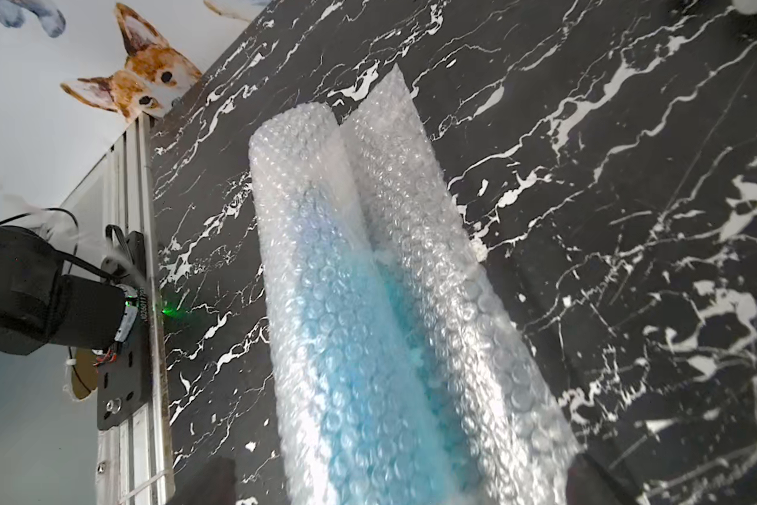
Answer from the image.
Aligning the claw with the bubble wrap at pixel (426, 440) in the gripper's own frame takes 1.2 cm to the right and 8.0 cm down.
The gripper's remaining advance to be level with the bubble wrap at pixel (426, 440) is 7.6 cm.
